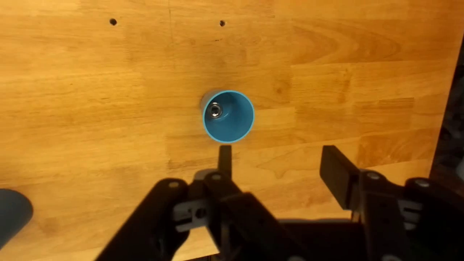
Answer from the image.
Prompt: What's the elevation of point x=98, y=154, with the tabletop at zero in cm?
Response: ~0 centimeters

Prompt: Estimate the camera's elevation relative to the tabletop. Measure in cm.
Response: ~44 centimeters

